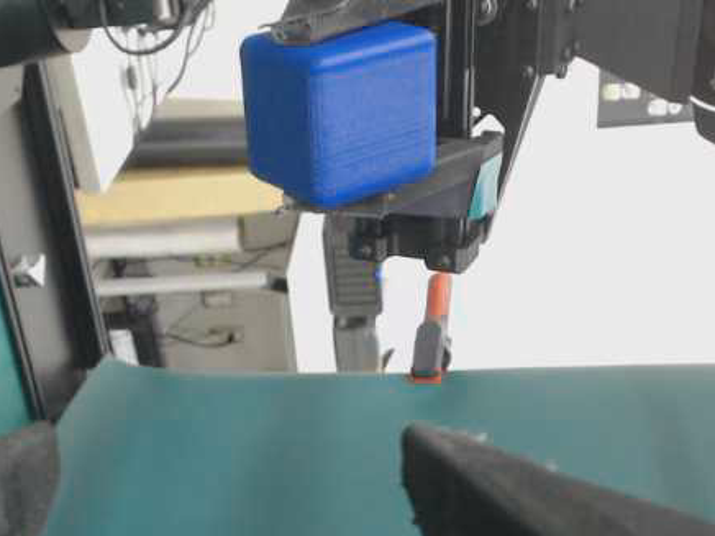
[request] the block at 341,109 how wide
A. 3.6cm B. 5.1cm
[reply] B
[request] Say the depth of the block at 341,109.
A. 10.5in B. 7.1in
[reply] A
